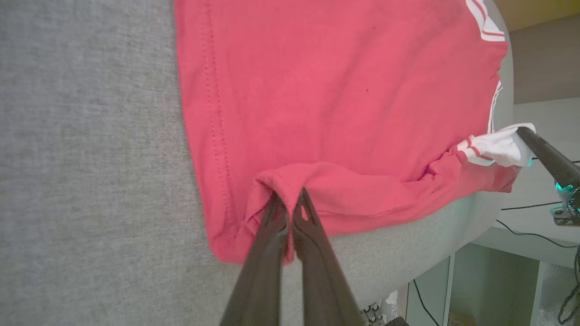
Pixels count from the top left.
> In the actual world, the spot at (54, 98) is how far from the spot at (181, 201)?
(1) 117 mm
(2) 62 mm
2
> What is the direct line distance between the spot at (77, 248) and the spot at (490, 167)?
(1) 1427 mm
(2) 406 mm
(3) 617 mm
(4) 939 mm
2
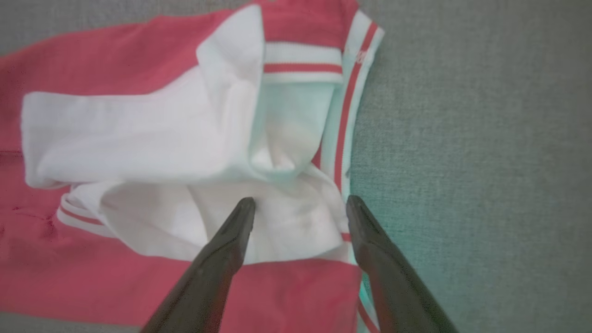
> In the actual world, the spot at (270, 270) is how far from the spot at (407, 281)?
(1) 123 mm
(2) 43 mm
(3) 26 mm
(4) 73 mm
4
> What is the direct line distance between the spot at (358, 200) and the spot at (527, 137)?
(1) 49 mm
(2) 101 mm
2
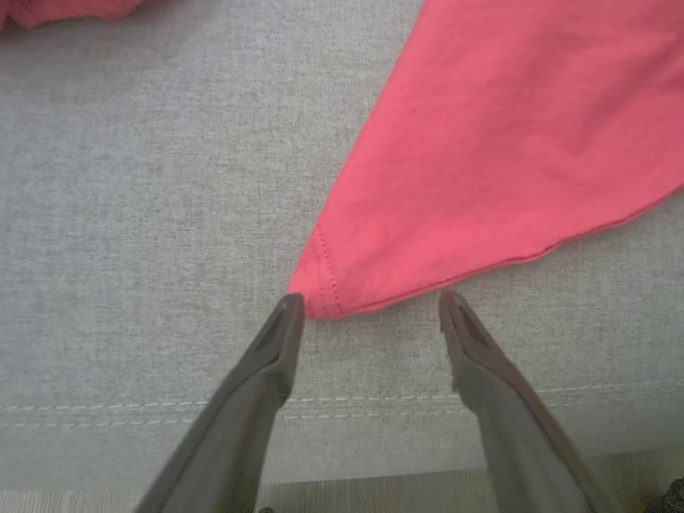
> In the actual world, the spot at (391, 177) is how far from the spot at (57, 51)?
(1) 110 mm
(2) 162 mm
2
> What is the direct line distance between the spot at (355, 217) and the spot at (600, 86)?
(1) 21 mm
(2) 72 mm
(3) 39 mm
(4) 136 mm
4
